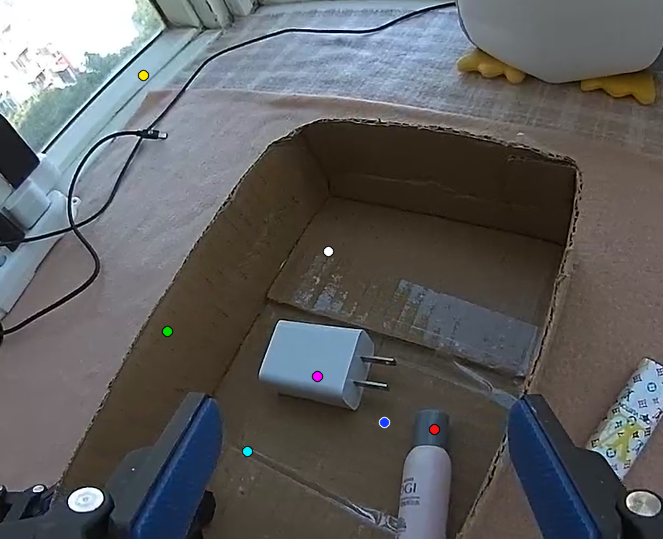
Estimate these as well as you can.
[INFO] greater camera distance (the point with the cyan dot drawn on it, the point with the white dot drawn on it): The point with the white dot drawn on it.
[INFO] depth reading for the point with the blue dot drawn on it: 0.225 m.
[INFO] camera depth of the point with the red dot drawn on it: 0.201 m.
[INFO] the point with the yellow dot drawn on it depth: 0.529 m.
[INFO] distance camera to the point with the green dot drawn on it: 0.239 m.
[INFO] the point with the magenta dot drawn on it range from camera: 0.226 m.
